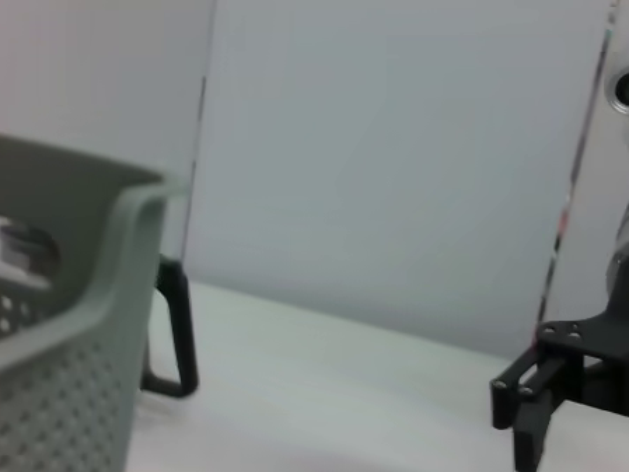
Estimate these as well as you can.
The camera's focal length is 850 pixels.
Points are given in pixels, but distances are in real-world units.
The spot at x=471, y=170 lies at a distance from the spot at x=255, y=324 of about 27.2 cm.
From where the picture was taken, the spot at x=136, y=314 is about 31.4 cm away.
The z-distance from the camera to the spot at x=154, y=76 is 82.9 cm.
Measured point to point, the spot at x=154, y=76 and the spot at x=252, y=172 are 15.8 cm apart.
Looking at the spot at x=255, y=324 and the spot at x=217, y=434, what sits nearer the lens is the spot at x=217, y=434.
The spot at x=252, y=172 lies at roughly 92.8 cm from the camera.
